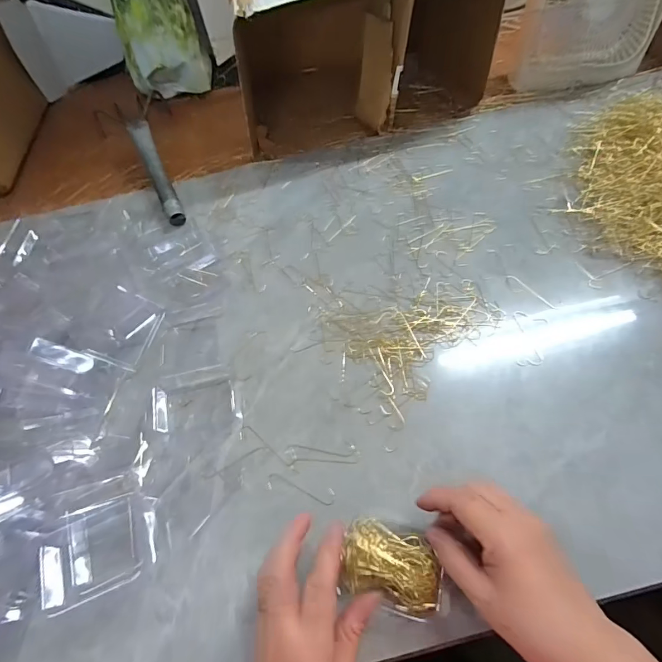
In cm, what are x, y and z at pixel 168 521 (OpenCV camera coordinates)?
(-14.3, 16.8, 35.7)

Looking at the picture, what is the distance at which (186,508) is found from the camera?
36.1 centimetres

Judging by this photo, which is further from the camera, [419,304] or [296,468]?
[419,304]

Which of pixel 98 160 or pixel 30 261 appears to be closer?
pixel 30 261

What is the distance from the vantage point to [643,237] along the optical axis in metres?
0.456

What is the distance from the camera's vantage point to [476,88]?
62.6 centimetres

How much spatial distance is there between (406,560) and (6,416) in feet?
1.413

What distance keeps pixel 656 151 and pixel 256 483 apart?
58.3cm

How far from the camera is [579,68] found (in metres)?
0.651

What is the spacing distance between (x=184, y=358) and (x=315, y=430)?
0.169 m

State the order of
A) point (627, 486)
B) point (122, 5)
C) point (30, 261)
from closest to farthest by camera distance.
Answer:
point (627, 486) → point (30, 261) → point (122, 5)

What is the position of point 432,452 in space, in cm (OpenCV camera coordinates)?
(9.2, 11.0, 36.7)

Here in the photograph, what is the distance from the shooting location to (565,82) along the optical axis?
66.5 cm

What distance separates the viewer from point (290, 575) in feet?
0.884

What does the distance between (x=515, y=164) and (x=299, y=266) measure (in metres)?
0.334

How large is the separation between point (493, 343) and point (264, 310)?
250mm

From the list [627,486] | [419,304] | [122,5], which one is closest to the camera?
[627,486]

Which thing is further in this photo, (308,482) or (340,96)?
(340,96)

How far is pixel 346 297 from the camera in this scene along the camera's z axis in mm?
465

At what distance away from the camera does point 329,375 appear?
1.362 feet

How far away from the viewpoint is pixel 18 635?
1.057 feet

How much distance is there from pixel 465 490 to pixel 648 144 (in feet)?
1.590

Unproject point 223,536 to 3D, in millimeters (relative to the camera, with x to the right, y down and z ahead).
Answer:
(-92, 177, 348)
